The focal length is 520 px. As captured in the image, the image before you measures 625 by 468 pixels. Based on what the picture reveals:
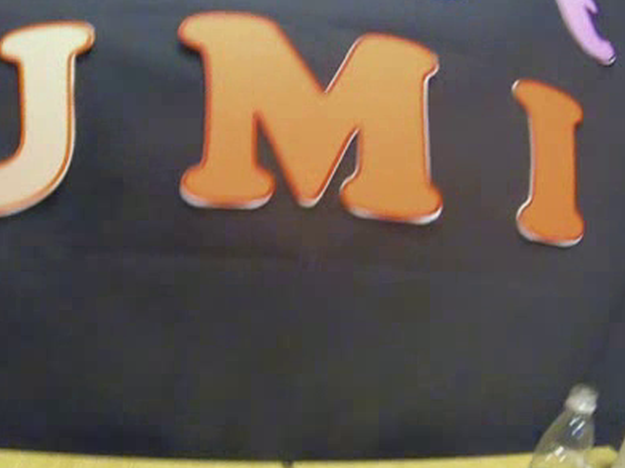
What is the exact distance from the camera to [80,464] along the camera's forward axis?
547mm

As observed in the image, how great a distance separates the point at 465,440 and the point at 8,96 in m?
0.89

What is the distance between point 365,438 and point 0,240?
0.63m

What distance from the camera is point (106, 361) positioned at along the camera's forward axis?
2.086ft

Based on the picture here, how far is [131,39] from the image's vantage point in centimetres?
62.6

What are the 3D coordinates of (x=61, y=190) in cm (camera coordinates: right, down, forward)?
(-31.7, -7.5, 61.1)

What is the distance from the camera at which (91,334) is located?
63.0 cm

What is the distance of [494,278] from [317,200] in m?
0.30

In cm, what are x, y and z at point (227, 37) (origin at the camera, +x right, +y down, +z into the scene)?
(-8.3, -30.4, 64.9)

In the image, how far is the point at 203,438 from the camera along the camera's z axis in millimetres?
672

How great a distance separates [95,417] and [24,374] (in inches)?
5.04

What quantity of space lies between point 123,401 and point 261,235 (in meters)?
0.33

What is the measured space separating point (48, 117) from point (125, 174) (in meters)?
0.14

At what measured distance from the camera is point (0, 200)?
0.59 metres

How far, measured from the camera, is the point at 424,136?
2.337 ft

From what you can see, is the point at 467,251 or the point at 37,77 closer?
the point at 37,77

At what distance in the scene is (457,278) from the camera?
2.420 feet

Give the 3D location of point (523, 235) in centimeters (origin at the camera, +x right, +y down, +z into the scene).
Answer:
(33.2, -2.0, 75.0)

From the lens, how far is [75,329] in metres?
0.62
